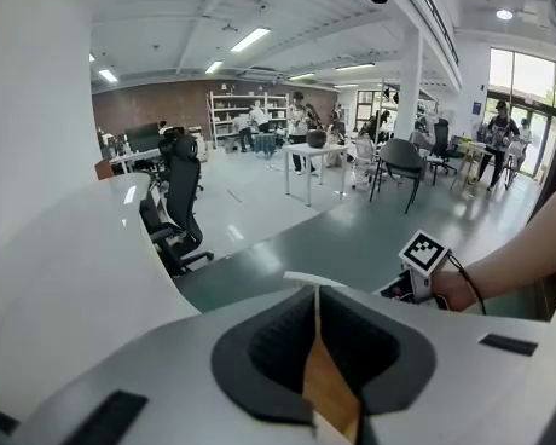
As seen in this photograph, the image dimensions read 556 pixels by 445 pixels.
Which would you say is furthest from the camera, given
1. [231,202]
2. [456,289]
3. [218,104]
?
[218,104]

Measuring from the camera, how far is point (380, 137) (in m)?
2.860

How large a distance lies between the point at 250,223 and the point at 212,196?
1.089m

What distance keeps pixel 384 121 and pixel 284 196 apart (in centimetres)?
239.7

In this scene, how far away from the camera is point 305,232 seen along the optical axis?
152.1 cm

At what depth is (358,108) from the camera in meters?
4.012

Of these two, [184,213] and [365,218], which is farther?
[365,218]

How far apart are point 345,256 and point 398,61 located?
462.5 centimetres

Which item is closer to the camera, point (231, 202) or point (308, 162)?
point (308, 162)

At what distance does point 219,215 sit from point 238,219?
0.992 ft

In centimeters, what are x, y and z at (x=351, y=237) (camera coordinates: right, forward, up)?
(59.4, 141.6, -13.4)

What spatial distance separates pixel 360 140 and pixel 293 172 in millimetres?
1459

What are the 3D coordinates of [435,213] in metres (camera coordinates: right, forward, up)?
(1.743, 1.573, 0.056)

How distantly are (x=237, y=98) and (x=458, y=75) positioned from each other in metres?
6.752

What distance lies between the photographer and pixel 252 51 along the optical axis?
3.266 meters

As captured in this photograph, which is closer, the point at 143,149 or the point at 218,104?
the point at 143,149

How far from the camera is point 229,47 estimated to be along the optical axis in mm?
3005

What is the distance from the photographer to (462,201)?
68.06 inches

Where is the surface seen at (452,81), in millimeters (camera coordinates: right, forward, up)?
(4659, 2654, 3801)

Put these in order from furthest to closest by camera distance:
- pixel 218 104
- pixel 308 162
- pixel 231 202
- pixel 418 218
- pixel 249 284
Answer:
pixel 218 104 → pixel 231 202 → pixel 308 162 → pixel 418 218 → pixel 249 284

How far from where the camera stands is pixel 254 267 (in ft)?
4.045

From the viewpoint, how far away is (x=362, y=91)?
12.358ft

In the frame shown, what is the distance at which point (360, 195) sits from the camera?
2.296 meters
